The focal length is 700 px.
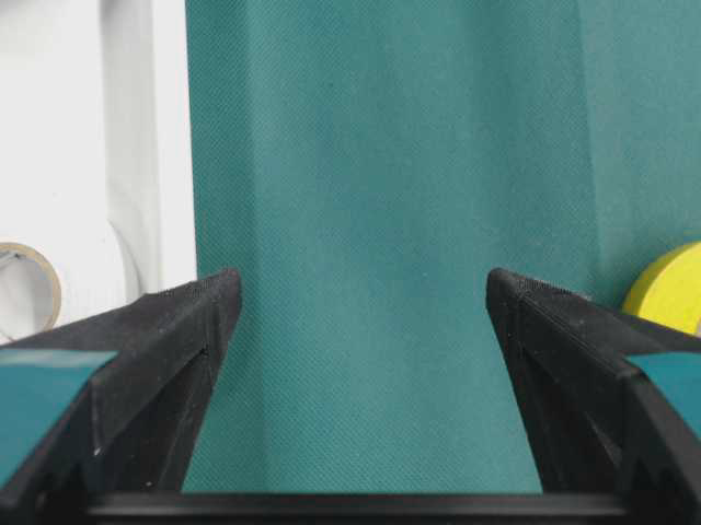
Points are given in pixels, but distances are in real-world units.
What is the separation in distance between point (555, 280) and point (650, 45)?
9.1cm

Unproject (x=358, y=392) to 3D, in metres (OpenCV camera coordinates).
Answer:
(0.007, 0.046, 0.237)

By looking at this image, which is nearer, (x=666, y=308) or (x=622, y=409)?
(x=622, y=409)

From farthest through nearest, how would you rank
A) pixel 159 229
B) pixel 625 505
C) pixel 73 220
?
pixel 73 220 > pixel 159 229 > pixel 625 505

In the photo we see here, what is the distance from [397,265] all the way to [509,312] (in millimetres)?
97

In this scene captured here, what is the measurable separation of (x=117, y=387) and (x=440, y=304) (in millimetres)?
154

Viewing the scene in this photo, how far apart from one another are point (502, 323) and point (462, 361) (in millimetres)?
87

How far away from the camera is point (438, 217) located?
24.3cm

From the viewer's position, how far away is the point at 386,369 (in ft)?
0.781

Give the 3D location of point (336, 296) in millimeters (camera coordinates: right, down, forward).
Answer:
(-1, 13, 241)

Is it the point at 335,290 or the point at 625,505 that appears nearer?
the point at 625,505

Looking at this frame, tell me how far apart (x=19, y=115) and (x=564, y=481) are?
0.722 feet

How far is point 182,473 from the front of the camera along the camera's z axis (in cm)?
13.3

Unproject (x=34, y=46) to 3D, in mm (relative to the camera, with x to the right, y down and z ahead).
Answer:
(-111, -77, 252)

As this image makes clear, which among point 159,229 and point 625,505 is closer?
point 625,505

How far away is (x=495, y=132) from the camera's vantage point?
0.804ft

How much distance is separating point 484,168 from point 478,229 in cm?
2.1

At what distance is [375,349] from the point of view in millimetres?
239

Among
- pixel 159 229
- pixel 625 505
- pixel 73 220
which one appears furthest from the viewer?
pixel 73 220

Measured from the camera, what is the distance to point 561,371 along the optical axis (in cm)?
11.9

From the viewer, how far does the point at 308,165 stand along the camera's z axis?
0.806 feet

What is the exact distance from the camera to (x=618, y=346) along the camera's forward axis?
107mm

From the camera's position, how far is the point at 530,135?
9.63 inches
